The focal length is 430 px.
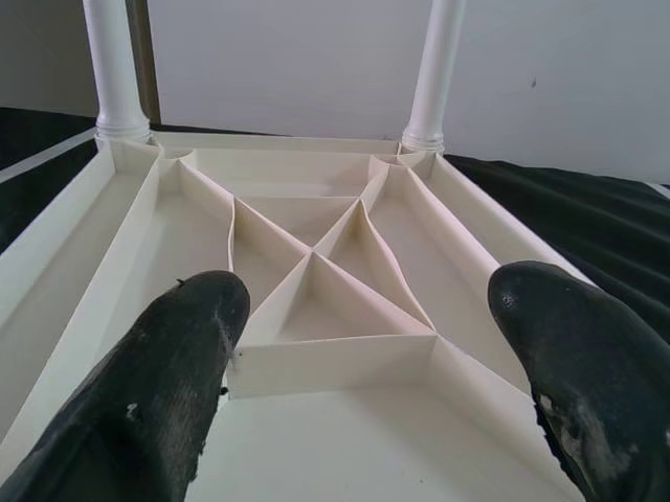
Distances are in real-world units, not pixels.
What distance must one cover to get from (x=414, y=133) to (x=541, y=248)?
0.214 metres

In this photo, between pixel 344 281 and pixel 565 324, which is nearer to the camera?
pixel 565 324

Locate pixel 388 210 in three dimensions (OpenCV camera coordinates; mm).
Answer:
(52, -33, 407)

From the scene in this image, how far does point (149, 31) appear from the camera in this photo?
585 millimetres

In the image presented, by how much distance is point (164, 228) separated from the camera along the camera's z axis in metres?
0.336

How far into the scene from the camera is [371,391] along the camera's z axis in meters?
0.219

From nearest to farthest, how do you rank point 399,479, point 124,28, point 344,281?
point 399,479
point 344,281
point 124,28

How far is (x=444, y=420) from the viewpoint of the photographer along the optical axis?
8.17 inches

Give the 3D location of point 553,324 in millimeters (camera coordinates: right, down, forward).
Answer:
(40, 15, 77)

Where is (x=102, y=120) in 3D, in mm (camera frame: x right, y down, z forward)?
(-227, -122, 417)

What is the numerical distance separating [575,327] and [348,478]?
0.459 feet

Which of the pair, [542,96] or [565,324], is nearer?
[565,324]

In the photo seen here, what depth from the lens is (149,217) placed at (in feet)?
1.109

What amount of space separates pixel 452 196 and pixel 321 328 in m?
0.245

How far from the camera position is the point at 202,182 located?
0.360 meters

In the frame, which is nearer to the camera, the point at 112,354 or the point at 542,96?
the point at 112,354

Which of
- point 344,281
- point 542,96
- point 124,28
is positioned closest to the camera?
point 344,281

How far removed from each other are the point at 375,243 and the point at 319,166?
0.172 meters

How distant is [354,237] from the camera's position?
1.114ft

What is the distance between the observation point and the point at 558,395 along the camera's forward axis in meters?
0.075

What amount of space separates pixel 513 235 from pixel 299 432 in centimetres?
23.9

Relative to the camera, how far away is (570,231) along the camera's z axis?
0.445 meters

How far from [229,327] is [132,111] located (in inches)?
16.04
